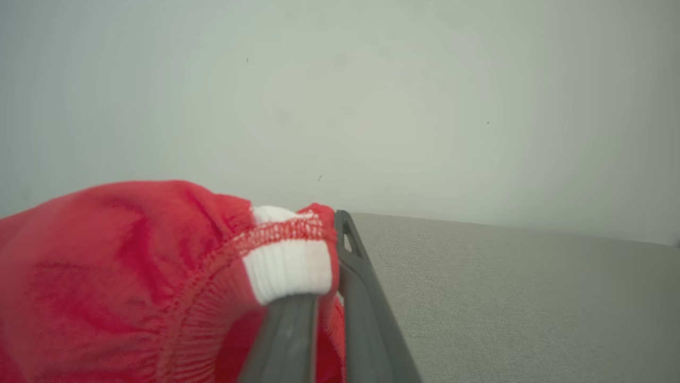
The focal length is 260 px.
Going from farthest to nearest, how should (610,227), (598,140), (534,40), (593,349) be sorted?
(610,227)
(598,140)
(534,40)
(593,349)

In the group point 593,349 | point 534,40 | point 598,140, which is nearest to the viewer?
point 593,349

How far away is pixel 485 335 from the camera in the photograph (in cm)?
29.3

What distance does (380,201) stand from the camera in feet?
1.90

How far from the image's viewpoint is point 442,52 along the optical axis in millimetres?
468

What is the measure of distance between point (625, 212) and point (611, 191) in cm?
9.4

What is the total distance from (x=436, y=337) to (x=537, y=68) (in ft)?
1.75

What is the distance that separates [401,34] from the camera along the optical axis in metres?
0.45

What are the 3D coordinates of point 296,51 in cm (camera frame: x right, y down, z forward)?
(-7.5, -28.2, 45.3)

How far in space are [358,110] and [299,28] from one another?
6.67 inches

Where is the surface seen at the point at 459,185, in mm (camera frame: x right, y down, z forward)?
(268, -60, 579)

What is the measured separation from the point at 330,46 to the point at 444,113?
25.0cm

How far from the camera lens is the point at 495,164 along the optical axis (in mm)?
562

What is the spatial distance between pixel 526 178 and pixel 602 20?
12.29 inches

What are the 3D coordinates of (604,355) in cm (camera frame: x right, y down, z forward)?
(31.1, 16.7, 28.5)

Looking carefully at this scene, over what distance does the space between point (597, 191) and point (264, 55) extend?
0.81m

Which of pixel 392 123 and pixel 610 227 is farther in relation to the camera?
pixel 610 227

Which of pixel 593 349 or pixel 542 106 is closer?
pixel 593 349

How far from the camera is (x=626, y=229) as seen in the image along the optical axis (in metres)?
0.65

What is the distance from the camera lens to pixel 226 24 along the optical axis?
1.403 feet

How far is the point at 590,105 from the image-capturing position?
510mm

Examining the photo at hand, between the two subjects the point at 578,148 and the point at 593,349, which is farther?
the point at 578,148

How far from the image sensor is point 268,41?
0.44 metres
